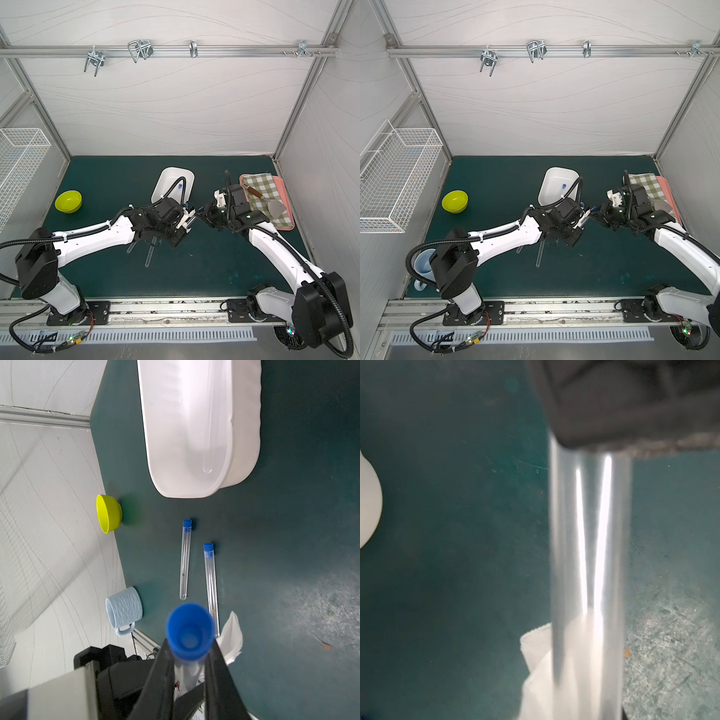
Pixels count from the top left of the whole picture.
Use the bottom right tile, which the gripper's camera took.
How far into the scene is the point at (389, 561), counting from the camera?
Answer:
21.3 cm
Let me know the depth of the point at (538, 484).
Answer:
22.2 cm
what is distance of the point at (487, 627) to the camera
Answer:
20.6 cm
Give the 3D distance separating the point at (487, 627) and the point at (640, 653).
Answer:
11.2 cm
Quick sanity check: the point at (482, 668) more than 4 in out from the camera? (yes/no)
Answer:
yes
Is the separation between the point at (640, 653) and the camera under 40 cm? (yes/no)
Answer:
yes
